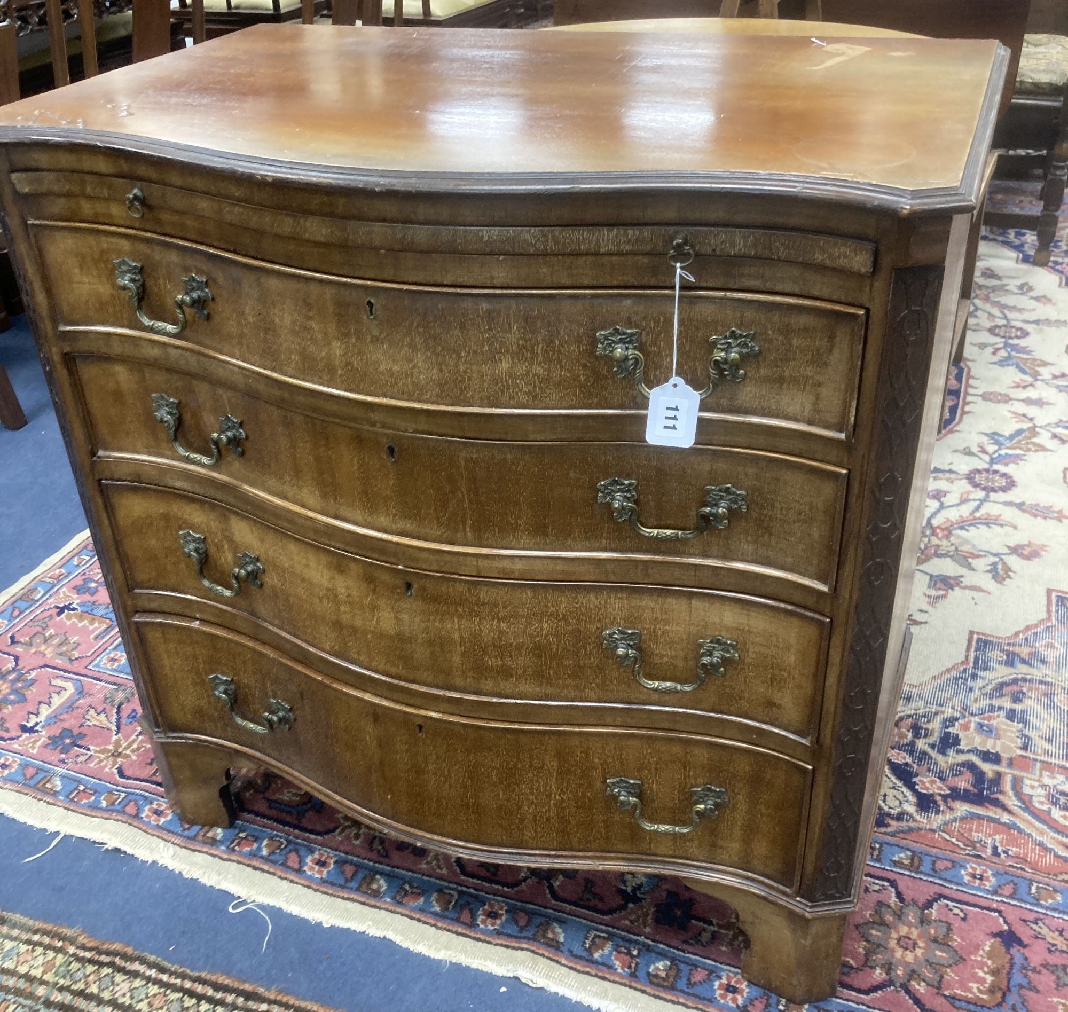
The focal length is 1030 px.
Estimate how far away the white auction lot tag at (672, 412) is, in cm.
94.7
